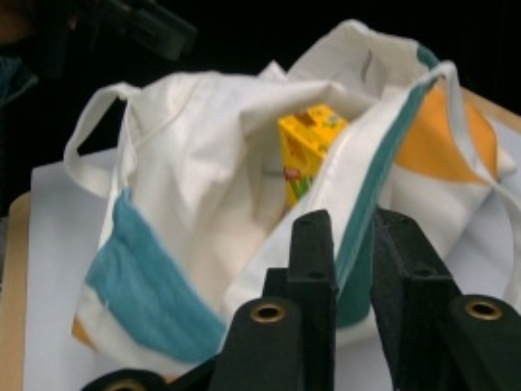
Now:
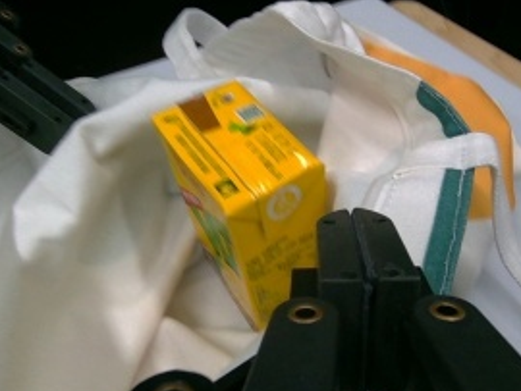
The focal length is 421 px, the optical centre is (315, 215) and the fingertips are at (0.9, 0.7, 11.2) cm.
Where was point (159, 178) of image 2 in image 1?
[260, 161]
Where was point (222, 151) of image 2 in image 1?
[319, 134]
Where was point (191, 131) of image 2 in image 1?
[301, 126]
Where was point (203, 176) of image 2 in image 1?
[310, 144]
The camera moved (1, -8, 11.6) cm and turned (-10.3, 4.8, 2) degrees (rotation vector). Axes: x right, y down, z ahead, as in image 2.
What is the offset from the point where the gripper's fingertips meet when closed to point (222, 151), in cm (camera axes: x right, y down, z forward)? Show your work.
In image 1: (319, 134)
Lens distortion: small
With the camera's turn undone = (319, 134) rotated by (10.3, -4.8, -2) degrees = (278, 52)
Parallax in y = 52 - 151 = -99 px
Pixels from centre = 52 - 215 = -163 px
Depth = (focal length · move down - pixels from centre · move ahead) / parallax = (421 · (-8) - (-163) · 11.6) / (-99) = (-3368 - (-1890.8)) / (-99) = -1477.2 / (-99) = 14.9 cm
Right of the camera = (x - centre x) · depth / focal length = (222 - 315) · 14.9 / 421 = -3.3 cm
Down from the camera = (y - centre y) · depth / focal length = (151 - 215) · 14.9 / 421 = -2.3 cm
From the fingertips = (right, down, depth) - fingertips = (-3.3, -2.3, 14.9) - (0.9, 0.7, 11.2) = (-4.2, -3.0, 3.7) cm
Would closing now pinch that exact spot? no
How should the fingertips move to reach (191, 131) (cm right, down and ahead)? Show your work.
In image 1: (301, 126)
Lens distortion: small
With the camera's turn undone = (301, 126) rotated by (10.3, -4.8, -2) degrees = (259, 43)
Parallax in y = 43 - 131 = -88 px
Pixels from centre = 43 - 215 = -172 px
Depth = (focal length · move down - pixels from centre · move ahead) / parallax = (421 · (-8) - (-172) · 11.6) / (-88) = (-3368 - (-1995.2)) / (-88) = -1372.8 / (-88) = 15.6 cm
Right of the camera = (x - centre x) · depth / focal length = (191 - 315) · 15.6 / 421 = -4.6 cm
Down from the camera = (y - centre y) · depth / focal length = (131 - 215) · 15.6 / 421 = -3.1 cm
From the fingertips = (right, down, depth) - fingertips = (-4.6, -3.1, 15.6) - (0.9, 0.7, 11.2) = (-5.5, -3.8, 4.4) cm
Would closing now pinch that exact spot? no
